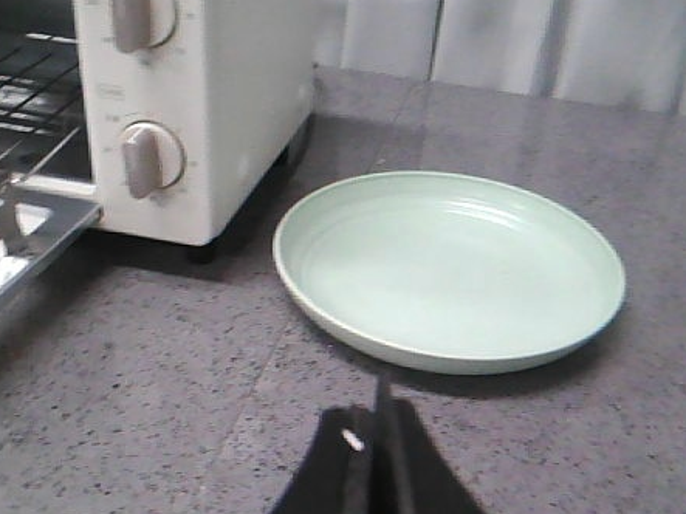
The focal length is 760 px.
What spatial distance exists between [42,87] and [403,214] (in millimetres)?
279

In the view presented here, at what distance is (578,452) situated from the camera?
34.2 centimetres

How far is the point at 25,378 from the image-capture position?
36.4cm

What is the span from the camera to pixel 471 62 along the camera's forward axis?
0.739 metres

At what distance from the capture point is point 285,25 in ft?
1.571

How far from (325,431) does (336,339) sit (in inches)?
11.75

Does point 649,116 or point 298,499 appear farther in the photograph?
point 649,116

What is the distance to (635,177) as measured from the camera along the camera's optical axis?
23.38 inches

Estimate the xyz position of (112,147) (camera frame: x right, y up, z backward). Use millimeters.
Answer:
(-119, 56, -398)

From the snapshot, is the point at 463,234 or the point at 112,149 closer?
the point at 112,149

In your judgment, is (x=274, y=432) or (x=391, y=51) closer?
(x=274, y=432)

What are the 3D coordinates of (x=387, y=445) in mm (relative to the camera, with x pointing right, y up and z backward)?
(6, -24, -98)

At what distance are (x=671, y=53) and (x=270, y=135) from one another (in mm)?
417

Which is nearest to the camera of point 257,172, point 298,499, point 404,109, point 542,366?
point 298,499

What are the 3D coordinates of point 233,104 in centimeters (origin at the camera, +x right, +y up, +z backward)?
(-5.9, 8.2, -40.9)

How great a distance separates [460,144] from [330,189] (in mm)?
185

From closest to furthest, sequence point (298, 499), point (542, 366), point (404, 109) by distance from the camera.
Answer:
point (298, 499)
point (542, 366)
point (404, 109)

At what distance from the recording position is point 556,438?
1.145ft

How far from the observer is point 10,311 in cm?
40.5

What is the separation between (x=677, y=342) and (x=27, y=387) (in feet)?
1.096

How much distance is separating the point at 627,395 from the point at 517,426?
64mm

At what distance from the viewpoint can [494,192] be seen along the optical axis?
19.87 inches

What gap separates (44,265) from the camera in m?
0.381
